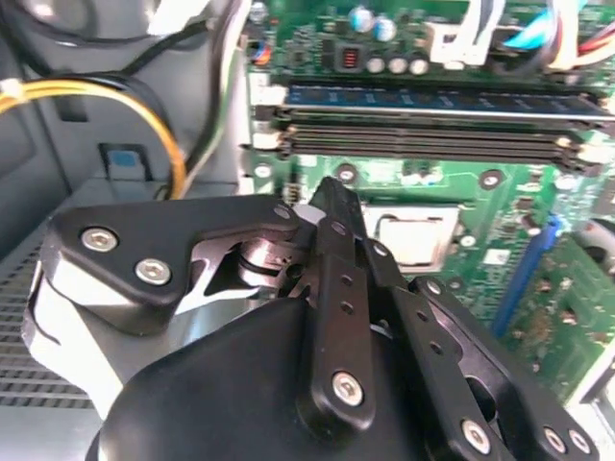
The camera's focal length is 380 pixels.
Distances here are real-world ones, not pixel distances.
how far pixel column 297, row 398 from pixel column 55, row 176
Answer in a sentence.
I'd say 20.5 cm.
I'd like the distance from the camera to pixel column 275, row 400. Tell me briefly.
About 6.5 cm from the camera.
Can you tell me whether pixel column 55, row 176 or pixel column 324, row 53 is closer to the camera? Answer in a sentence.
The closer one is pixel column 324, row 53.
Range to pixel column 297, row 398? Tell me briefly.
About 6.6 cm from the camera.
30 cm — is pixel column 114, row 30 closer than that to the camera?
Yes.
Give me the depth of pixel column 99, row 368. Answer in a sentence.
The camera is 6.7 cm from pixel column 99, row 368.
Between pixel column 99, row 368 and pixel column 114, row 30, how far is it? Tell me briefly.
About 16.2 cm, straight-line.
